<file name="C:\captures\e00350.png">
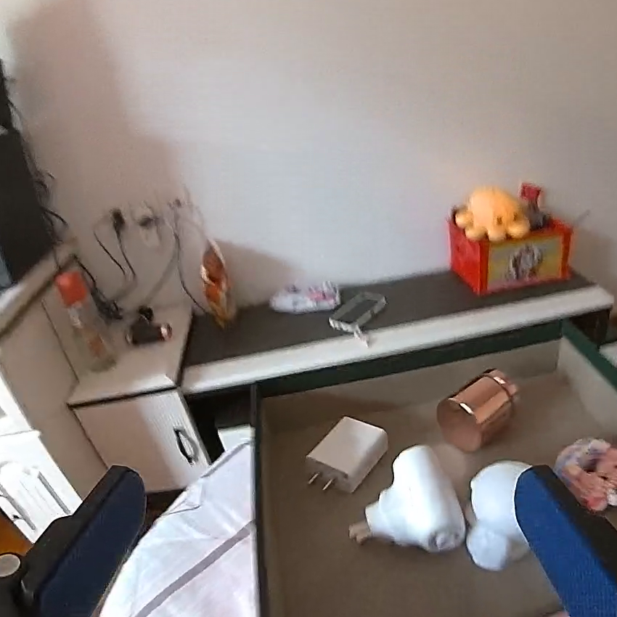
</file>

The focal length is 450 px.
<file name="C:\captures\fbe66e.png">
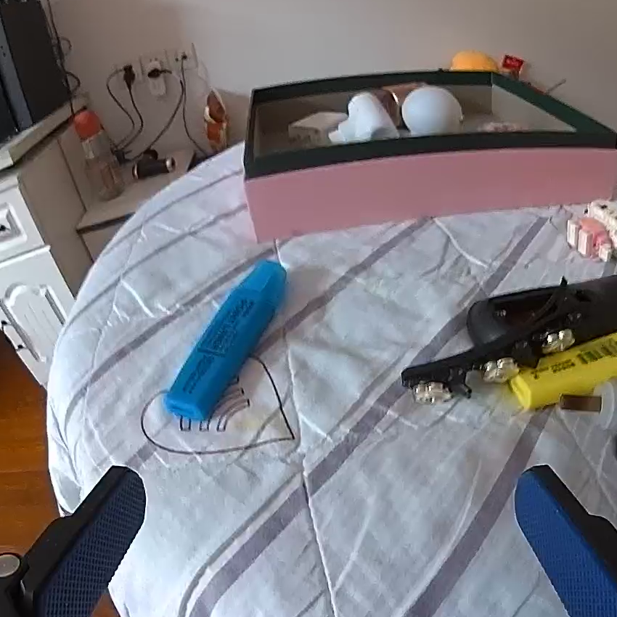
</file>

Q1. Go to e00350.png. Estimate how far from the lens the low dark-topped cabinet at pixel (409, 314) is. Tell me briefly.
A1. The camera is 113.5 centimeters from the low dark-topped cabinet at pixel (409, 314).

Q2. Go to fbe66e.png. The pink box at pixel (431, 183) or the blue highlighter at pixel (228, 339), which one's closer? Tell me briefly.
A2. I'd say the blue highlighter.

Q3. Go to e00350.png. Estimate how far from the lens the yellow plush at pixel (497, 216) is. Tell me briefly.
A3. 108.4 centimeters from the camera.

